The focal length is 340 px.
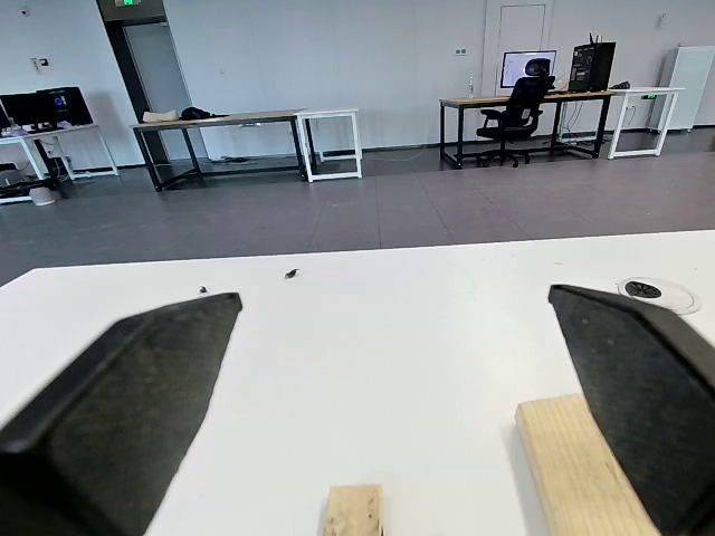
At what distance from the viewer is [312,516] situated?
0.600 ft

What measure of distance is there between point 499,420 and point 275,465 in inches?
5.88

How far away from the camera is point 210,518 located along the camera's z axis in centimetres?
18.7

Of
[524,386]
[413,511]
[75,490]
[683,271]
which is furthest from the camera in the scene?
[683,271]

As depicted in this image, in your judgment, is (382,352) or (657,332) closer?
(657,332)

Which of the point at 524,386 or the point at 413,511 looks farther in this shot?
the point at 524,386

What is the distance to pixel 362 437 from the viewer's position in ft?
0.737

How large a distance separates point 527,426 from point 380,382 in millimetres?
106

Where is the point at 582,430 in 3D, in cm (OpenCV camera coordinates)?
(12.9, 8.7, 20.3)

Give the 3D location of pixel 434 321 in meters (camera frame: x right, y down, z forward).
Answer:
(0.066, 0.036, 0.332)

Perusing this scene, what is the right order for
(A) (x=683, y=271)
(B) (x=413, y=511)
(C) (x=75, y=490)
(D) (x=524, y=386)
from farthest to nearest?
1. (A) (x=683, y=271)
2. (D) (x=524, y=386)
3. (B) (x=413, y=511)
4. (C) (x=75, y=490)

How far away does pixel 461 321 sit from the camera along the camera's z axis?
0.329 metres

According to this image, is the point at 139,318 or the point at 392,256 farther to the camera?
the point at 392,256

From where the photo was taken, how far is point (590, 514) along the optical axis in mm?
162

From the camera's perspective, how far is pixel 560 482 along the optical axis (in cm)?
17.9

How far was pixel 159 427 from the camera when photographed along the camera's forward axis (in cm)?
6.0

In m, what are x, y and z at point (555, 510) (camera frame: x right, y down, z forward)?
(0.093, 0.112, 0.167)

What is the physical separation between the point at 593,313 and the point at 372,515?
158 mm

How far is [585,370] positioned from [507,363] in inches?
8.34

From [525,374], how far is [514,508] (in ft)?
0.359

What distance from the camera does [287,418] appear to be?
24.3cm

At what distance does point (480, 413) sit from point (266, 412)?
153mm

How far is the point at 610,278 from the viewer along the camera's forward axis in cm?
37.9
